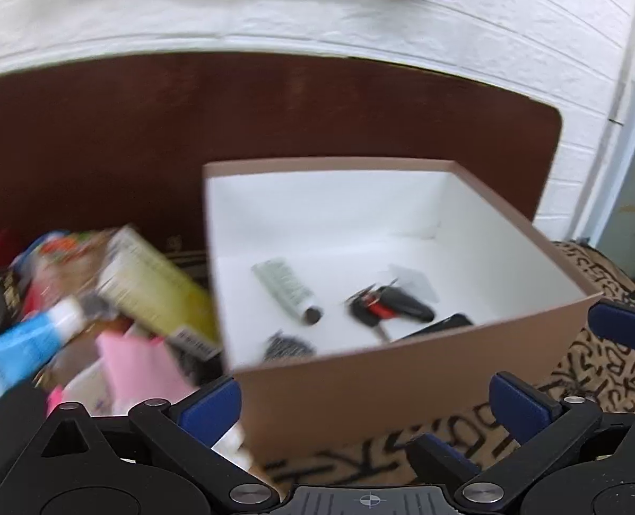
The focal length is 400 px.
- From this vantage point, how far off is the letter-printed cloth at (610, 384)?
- Depth: 338 mm.
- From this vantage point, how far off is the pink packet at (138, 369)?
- Depth: 253 mm.
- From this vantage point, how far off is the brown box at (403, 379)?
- Depth: 238 mm.
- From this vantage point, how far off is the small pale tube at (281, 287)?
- Depth: 414 mm.
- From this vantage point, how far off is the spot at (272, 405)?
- Depth: 216 mm.
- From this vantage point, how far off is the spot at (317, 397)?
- Depth: 223 mm.
